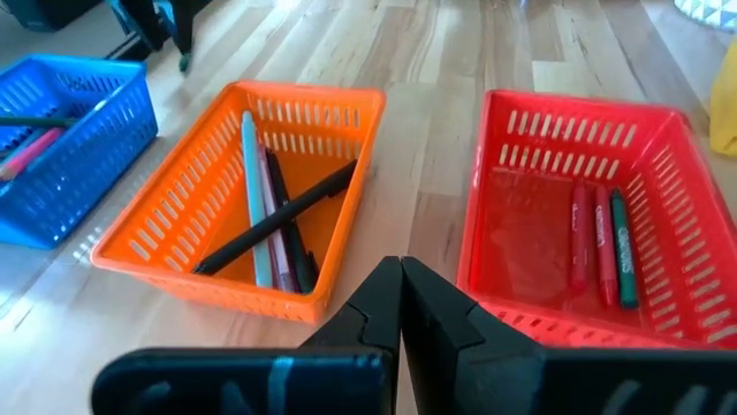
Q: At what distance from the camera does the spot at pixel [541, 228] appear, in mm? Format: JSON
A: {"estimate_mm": 236}
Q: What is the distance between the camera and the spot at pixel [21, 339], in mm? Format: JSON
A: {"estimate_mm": 204}
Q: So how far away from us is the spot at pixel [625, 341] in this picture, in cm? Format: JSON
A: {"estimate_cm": 15.3}
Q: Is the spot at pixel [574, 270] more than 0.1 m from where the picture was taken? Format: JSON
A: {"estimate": true}
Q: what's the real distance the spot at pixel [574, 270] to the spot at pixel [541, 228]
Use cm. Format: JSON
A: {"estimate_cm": 3.3}
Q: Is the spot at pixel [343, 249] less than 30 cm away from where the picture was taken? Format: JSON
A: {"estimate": true}
